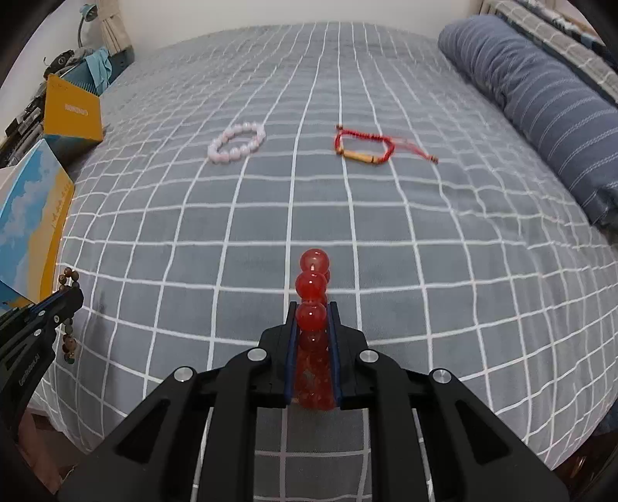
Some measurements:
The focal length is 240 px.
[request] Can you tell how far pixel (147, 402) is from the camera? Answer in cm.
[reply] 4.5 cm.
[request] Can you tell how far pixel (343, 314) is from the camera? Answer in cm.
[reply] 15.4 cm.
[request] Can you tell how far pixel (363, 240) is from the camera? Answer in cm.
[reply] 18.0 cm.
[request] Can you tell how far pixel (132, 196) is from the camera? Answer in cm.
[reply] 20.8 cm.
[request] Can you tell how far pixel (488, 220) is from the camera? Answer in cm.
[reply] 19.3 cm.
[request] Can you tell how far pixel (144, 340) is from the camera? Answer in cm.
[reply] 13.5 cm.
